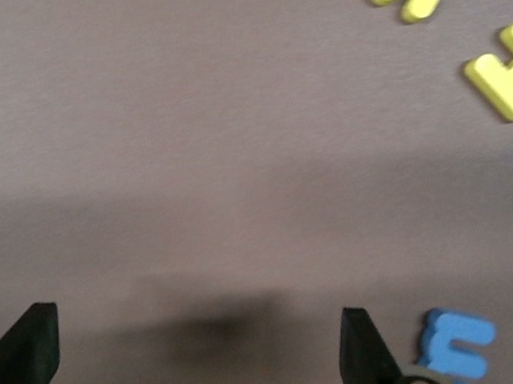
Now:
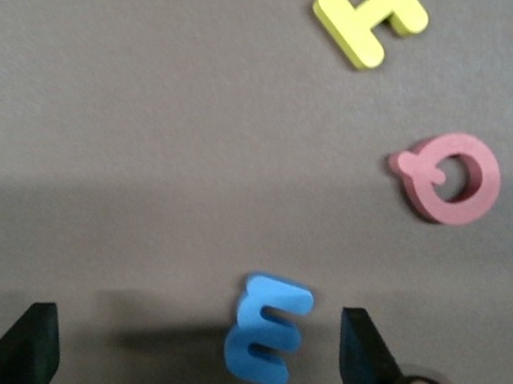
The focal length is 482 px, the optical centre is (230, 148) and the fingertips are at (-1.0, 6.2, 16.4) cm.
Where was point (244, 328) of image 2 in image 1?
[437, 360]
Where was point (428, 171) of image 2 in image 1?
out of view
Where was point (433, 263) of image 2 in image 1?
out of view
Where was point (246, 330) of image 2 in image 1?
[439, 362]
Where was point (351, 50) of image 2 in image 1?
[506, 105]
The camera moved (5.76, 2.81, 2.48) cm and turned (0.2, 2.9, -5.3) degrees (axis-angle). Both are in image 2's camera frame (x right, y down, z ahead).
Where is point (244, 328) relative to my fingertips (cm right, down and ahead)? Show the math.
Match in image 1: (437, 360)
Lens distortion: small
Without the rotation = (437, 360) rotated by (-0.2, -2.9, 5.3) degrees = (389, 375)
Disparity in x = 389 − 244 = 145 px
Pixels from centre = 389 − 230 = 159 px
Depth = (focal length × move right − pixels from centre × move ahead) ÷ disparity = (482 × 5.76 − 159 × 2.48) ÷ 145 = (2776.32 − 394.32) ÷ 145 = 2382 ÷ 145 = 16.4 cm
Right of the camera = (x − centre x) × depth ÷ focal length = (244 − 230) × 16.4 ÷ 482 = 0.5 cm
Down from the camera = (y − centre y) × depth ÷ focal length = (328 − 148) × 16.4 ÷ 482 = 6.1 cm
Offset = (right, down, depth) − fingertips = (0.5, 6.1, 16.4) − (-1.0, 6.2, 16.4) = (1.5, -0.1, 0.0) cm
Would the fingertips close on that exact spot? yes
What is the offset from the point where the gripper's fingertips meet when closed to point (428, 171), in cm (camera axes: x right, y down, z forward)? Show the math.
Match in image 1: out of view, so can't triangulate
Depth by eye ≈ 16.8 cm
Right of the camera = (x − centre x) × depth ÷ focal length = (428 − 230) × 16.8 ÷ 482 = 6.9 cm
Down from the camera = (y − centre y) × depth ÷ focal length = (171 − 148) × 16.8 ÷ 482 = 0.8 cm
Offset = (right, down, depth) − fingertips = (6.9, 0.8, 16.8) − (-1.0, 6.2, 16.4) = (7.9, -5.4, 0.4) cm
Would the fingertips close on that exact spot? no
